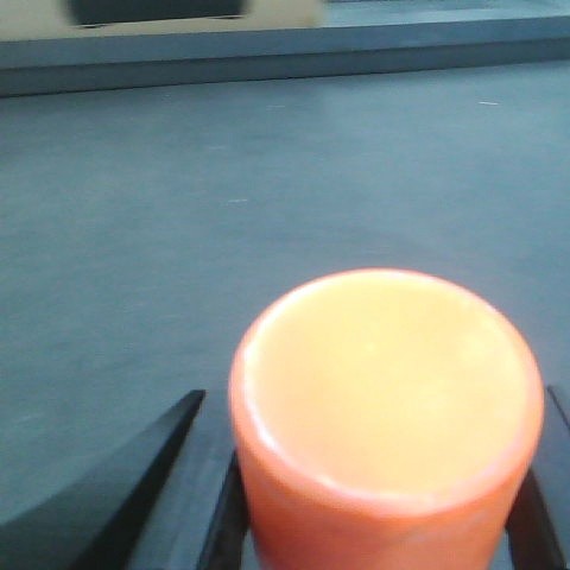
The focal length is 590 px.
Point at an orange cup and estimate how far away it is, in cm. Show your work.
Pixel: (386, 403)
Opposite edges: (232, 419), (543, 419)
Span in the image = 543 - 232 = 311 px
Physical span ≈ 4.5 cm
Depth = focal length · physical span / span in the image = 590 · 4.5 / 311 = 8.5 cm
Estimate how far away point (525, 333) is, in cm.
55.3
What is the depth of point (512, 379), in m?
0.091
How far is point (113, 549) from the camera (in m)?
0.074
